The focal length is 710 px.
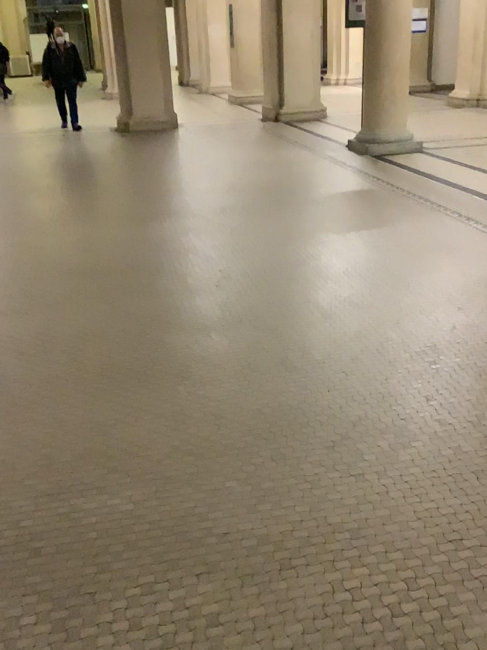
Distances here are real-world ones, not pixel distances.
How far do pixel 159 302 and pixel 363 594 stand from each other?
247 centimetres

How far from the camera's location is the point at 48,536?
7.15 feet

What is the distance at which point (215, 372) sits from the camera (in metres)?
3.22

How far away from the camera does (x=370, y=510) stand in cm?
224

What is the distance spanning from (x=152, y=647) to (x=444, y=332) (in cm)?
229

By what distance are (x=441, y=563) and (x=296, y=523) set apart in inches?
17.5

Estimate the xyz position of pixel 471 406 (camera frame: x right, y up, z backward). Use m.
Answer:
(0.91, -0.32, -2.83)

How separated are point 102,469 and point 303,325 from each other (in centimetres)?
150

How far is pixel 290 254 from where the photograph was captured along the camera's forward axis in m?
4.75

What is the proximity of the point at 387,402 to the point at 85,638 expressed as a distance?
155 centimetres

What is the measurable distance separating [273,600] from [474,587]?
0.54m

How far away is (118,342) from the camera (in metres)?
3.59

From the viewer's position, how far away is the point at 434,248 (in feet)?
16.0

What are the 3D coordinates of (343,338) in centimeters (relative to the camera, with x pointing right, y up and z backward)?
(49, -7, -350)

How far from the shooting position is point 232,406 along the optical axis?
2.93 m

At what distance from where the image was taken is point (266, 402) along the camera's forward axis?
2944 mm

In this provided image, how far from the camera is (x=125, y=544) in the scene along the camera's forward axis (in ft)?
7.00

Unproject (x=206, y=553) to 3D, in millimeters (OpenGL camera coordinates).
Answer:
(-110, -672, -2078)
